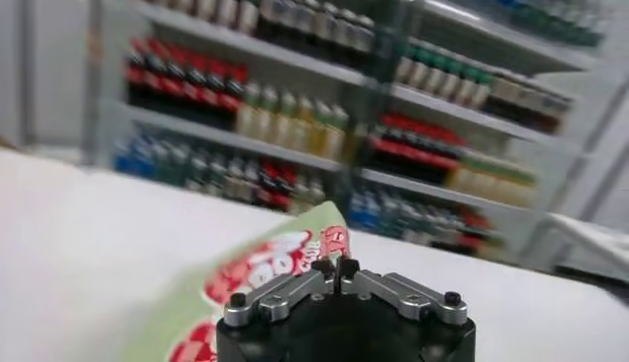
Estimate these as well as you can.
### Give the depth of pixel x=503, y=47 relative to the camera. (Unit: metres)
about 1.46 m

### Does the gap between the lens and pixel x=439, y=174 exceed 0.9 m?
yes

### Is pixel x=124, y=208 nearer to the camera than pixel x=568, y=274, or the other way round?
pixel x=124, y=208

